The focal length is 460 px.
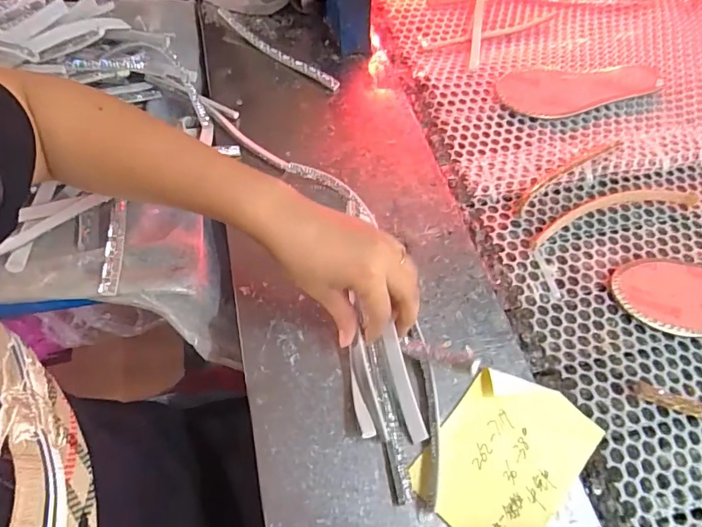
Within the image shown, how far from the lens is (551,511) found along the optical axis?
1.083ft

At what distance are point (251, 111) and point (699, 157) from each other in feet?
1.771

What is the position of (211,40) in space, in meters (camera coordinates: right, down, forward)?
(-0.191, -0.305, 0.626)

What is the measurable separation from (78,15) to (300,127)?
0.771 ft

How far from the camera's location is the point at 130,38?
50.7 cm

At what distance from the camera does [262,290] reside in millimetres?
418

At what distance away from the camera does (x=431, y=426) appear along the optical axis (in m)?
0.349

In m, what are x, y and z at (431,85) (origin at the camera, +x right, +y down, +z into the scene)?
(0.104, -0.231, 0.593)

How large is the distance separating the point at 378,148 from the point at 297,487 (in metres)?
0.351

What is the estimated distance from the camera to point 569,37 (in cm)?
66.6

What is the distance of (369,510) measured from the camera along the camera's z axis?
32.8cm

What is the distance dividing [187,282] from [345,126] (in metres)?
0.256

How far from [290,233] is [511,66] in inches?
18.19

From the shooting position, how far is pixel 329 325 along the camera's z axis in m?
0.403

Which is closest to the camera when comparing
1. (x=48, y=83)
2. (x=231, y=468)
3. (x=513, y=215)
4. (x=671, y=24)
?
(x=48, y=83)

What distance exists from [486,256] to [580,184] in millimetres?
159

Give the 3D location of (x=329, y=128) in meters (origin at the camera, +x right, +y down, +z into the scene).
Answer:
(-0.024, -0.155, 0.527)

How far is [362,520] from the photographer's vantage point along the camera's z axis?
32.5cm

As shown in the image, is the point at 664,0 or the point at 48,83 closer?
the point at 48,83

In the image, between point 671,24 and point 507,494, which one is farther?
point 671,24

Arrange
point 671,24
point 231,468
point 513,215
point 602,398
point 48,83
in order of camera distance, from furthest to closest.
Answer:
point 671,24, point 513,215, point 231,468, point 602,398, point 48,83

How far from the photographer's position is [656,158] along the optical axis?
54.5cm

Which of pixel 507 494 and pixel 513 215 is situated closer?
pixel 507 494
